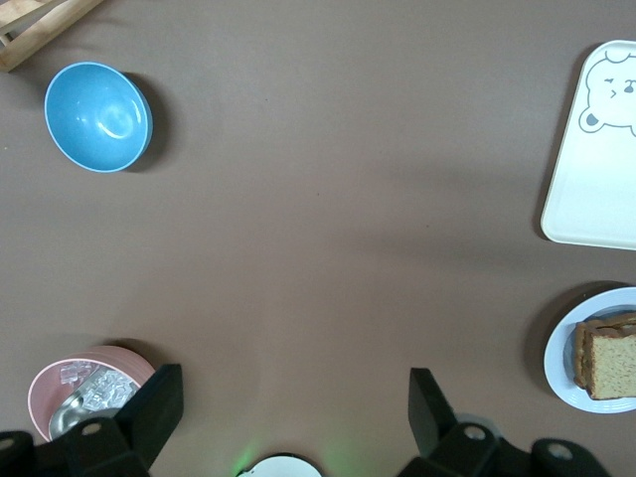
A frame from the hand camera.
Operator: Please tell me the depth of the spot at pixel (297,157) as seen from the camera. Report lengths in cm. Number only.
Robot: 55
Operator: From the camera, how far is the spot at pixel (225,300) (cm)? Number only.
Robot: 62
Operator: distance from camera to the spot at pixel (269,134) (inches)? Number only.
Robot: 21
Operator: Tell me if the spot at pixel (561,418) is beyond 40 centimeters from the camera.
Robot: Yes
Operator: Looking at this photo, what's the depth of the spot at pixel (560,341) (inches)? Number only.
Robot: 23
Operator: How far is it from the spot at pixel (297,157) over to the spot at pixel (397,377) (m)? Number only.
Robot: 0.39
